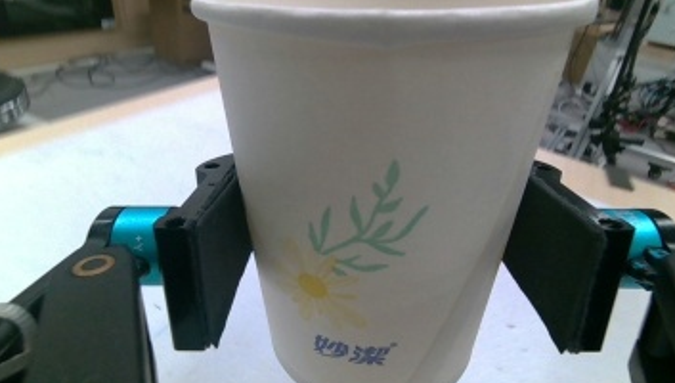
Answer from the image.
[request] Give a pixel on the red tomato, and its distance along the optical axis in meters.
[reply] red tomato not visible
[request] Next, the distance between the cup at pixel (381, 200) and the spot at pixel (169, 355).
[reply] 0.150 m
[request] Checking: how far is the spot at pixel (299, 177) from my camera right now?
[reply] 0.071 m
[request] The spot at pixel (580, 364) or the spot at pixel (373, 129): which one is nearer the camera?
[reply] the spot at pixel (373, 129)
